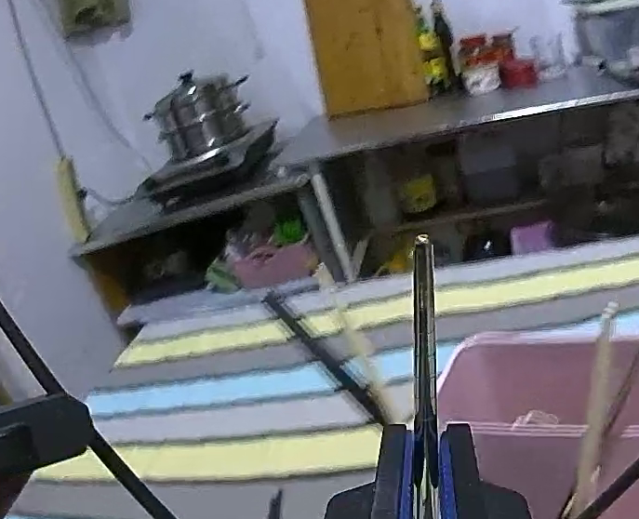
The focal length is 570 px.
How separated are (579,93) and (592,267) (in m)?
0.779

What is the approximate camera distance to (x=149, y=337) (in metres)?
0.769

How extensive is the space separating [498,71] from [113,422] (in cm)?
128.9

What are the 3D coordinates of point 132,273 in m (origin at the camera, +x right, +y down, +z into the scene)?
(-0.573, 0.037, 1.686)

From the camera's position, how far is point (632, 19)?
1.183m

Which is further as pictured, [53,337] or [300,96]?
[300,96]

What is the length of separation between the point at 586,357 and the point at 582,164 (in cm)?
136.9

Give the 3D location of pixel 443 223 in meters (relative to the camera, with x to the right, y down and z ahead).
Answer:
(0.356, -0.105, 1.631)

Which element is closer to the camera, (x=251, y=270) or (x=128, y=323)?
(x=251, y=270)

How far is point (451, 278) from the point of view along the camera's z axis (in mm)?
635

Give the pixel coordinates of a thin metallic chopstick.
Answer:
[423,345]

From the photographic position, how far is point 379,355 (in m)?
0.546

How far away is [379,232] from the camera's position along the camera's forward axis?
5.435ft

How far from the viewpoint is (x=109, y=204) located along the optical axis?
5.613 feet

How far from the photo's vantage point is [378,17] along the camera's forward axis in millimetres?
1503

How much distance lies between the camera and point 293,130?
1763mm

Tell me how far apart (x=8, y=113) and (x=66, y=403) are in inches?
59.40
